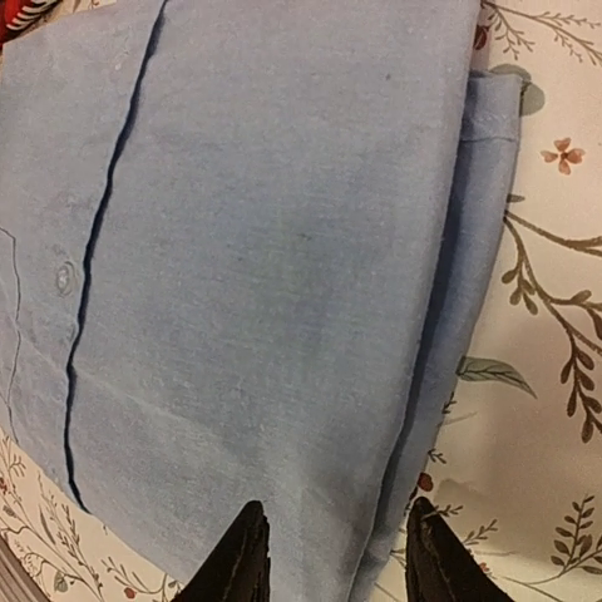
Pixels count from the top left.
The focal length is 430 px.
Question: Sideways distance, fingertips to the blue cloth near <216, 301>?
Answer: 40 millimeters to the left

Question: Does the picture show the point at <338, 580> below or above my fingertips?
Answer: below

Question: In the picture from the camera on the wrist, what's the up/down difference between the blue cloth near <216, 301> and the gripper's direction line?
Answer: 26 millimeters up

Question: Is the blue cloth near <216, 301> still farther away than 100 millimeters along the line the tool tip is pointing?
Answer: nope

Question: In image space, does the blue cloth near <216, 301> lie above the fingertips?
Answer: yep

